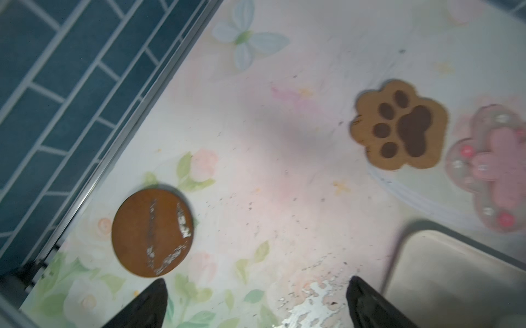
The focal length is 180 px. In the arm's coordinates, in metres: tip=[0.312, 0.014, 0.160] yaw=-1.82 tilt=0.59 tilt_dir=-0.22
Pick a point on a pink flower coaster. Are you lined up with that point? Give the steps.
Pink flower coaster: at (470, 169)
Spot straight below the gripper: (257, 232)
Gap right in the image ≈ 0.287 m
Gap up in the image ≈ 0.077 m
Image right, in the arm's axes = (cos(yaw), sin(yaw)) = (cos(-1.82), sin(-1.82)) = (-0.247, -0.969)
Image up, in the arm's axes = (-sin(yaw), cos(yaw)) = (0.969, -0.247)
Move = gap right × image right + gap up × image up = 0.287 × (-0.247, -0.969) + 0.077 × (0.969, -0.247) = (0.004, -0.297) m
Goal = tip + move = (0.312, 0.014) + (0.004, -0.297) = (0.316, -0.283) m
Distance to move = √(0.004² + (-0.297)²) = 0.297 m
Lined up (within 0.02 m)? 0.297 ≥ 0.02, so no
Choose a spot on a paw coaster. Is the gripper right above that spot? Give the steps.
Paw coaster: at (399, 124)
Spot straight below the gripper: (257, 232)
Gap right in the image ≈ 0.197 m
Gap up in the image ≈ 0.135 m
Image right, in the arm's axes = (cos(yaw), sin(yaw)) = (cos(-1.82), sin(-1.82)) = (-0.247, -0.969)
Image up, in the arm's axes = (-sin(yaw), cos(yaw)) = (0.969, -0.247)
Move = gap right × image right + gap up × image up = 0.197 × (-0.247, -0.969) + 0.135 × (0.969, -0.247) = (0.082, -0.224) m
Goal = tip + move = (0.312, 0.014) + (0.082, -0.224) = (0.394, -0.210) m
Distance to move = √(0.082² + (-0.224)²) = 0.239 m
Lined up (within 0.02 m)? 0.239 ≥ 0.02, so no
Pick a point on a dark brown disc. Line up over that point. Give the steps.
Dark brown disc: at (145, 227)
Spot straight below the gripper: (257, 232)
Gap right in the image ≈ -0.149 m
Gap up in the image ≈ 0.009 m
Image right, in the arm's axes = (cos(yaw), sin(yaw)) = (cos(-1.82), sin(-1.82)) = (-0.247, -0.969)
Image up, in the arm's axes = (-sin(yaw), cos(yaw)) = (0.969, -0.247)
Move = gap right × image right + gap up × image up = -0.149 × (-0.247, -0.969) + 0.009 × (0.969, -0.247) = (0.046, 0.142) m
Goal = tip + move = (0.312, 0.014) + (0.046, 0.142) = (0.358, 0.156) m
Distance to move = √(0.046² + 0.142²) = 0.149 m
Lined up before moving (within 0.02 m)? 0.149 ≥ 0.02, so no
